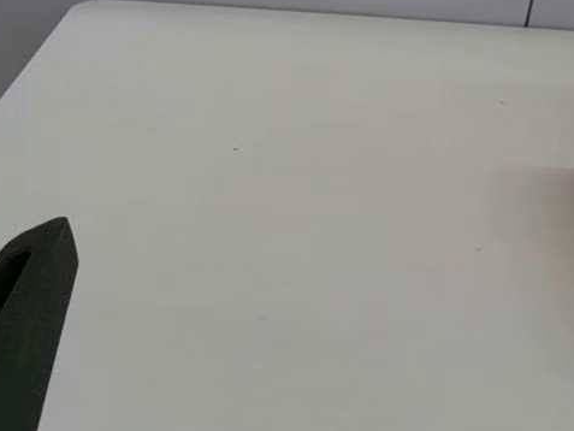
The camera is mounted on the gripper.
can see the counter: yes
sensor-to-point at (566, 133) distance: 568 mm
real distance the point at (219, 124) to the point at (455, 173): 167 mm
